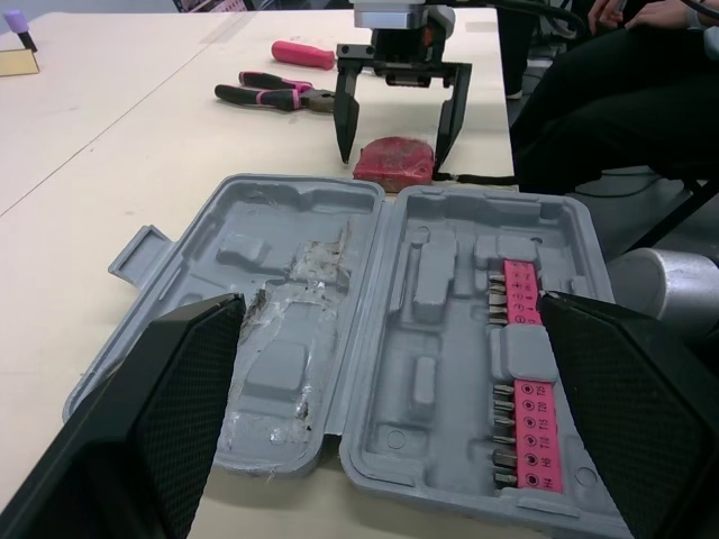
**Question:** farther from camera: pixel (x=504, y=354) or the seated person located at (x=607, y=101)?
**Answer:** seated person located at (x=607, y=101)

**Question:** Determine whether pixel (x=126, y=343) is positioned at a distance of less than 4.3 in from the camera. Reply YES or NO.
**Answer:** NO

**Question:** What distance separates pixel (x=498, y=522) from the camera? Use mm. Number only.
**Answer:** 162

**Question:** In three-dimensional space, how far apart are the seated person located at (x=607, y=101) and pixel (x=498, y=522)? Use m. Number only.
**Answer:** 0.928

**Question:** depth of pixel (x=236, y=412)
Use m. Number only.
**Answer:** 0.204

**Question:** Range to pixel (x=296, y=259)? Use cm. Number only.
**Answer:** 27.4

